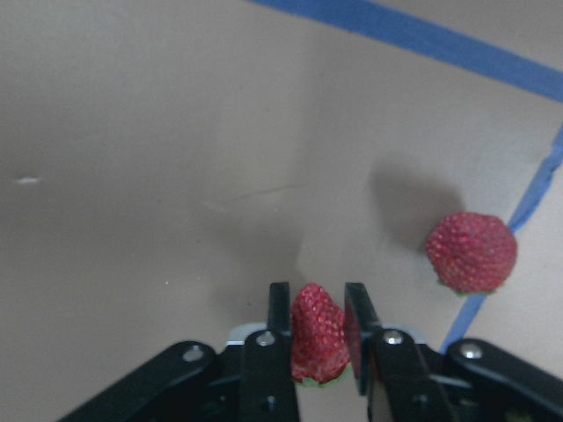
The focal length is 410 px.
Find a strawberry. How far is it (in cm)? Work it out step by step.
Location: (471, 250)
Edges: (471, 213), (471, 293)
Size in the image = 293 − 213 = 80 px
True size ≈ 3.0 cm
Distance from the camera = focal length × true size / size in the image = 410 × 3.0 / 80 = 15.4 cm
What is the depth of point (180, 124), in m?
0.133
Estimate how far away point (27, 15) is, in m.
0.112
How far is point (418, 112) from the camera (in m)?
0.147
